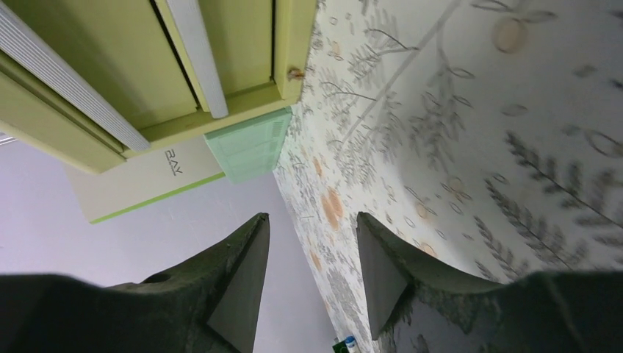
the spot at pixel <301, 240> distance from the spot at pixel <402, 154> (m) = 0.545
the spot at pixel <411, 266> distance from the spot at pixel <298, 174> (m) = 0.343
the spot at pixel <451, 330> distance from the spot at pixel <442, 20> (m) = 0.087
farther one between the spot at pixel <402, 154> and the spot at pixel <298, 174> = spot at pixel <298, 174>
